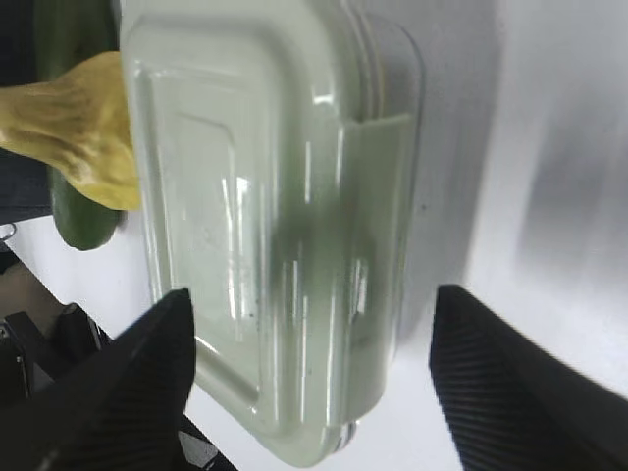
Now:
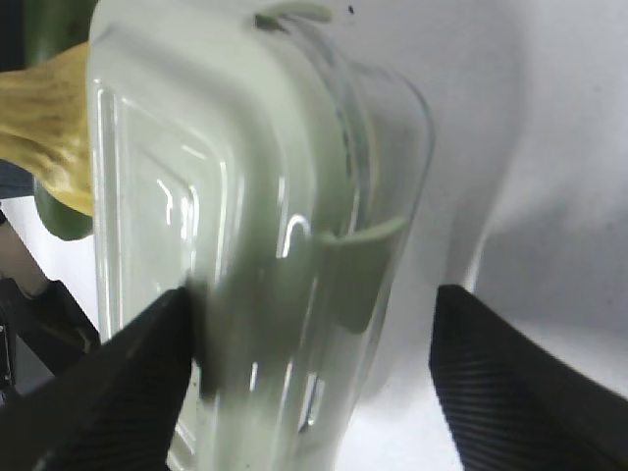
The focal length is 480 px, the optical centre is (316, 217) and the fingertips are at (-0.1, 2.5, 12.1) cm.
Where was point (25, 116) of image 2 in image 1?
[52, 117]
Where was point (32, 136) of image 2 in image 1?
[59, 135]
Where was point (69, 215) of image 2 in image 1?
[90, 215]
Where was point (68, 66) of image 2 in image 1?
[83, 76]
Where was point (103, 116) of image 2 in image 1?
[141, 96]
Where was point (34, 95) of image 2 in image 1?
[58, 100]
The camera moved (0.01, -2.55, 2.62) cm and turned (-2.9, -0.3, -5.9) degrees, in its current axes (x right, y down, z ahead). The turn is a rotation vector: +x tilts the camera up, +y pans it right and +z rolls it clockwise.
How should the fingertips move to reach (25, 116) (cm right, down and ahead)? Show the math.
Same point in image 1: (52, 117)
Lens distortion: small
Without the rotation = (52, 117) rotated by (2.9, 0.3, 5.9) degrees = (65, 65)
Parallax in y = 65 - 116 = -51 px
Pixels from centre = 65 - 217 = -152 px
Depth = (focal length * move down - pixels from centre * move ahead) / parallax = (480 * (-2.55) - (-152) * 2.62) / (-51) = (-1224 - (-398.24)) / (-51) = -825.76 / (-51) = 16.2 cm
Right of the camera = (x - centre x) * depth / focal length = (25 - 316) * 16.2 / 480 = -9.8 cm
Down from the camera = (y - centre y) * depth / focal length = (116 - 217) * 16.2 / 480 = -3.4 cm
Offset = (right, down, depth) - fingertips = (-9.8, -3.4, 16.2) - (-0.1, 2.5, 12.1) = (-9.7, -5.9, 4.1) cm
Between the fingers? no
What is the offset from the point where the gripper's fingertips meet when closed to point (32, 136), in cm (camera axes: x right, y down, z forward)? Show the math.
Same point in image 1: (59, 135)
Lens distortion: small
Without the rotation = (59, 135) rotated by (2.9, 0.3, 5.9) degrees = (70, 84)
Parallax in y = 84 - 136 = -52 px
Pixels from centre = 84 - 217 = -133 px
Depth = (focal length * move down - pixels from centre * move ahead) / parallax = (480 * (-2.55) - (-133) * 2.62) / (-52) = (-1224 - (-348.46)) / (-52) = -875.54 / (-52) = 16.8 cm
Right of the camera = (x - centre x) * depth / focal length = (32 - 316) * 16.8 / 480 = -9.9 cm
Down from the camera = (y - centre y) * depth / focal length = (136 - 217) * 16.8 / 480 = -2.8 cm
Offset = (right, down, depth) - fingertips = (-9.9, -2.8, 16.8) - (-0.1, 2.5, 12.1) = (-9.8, -5.3, 4.7) cm
Between the fingers? no
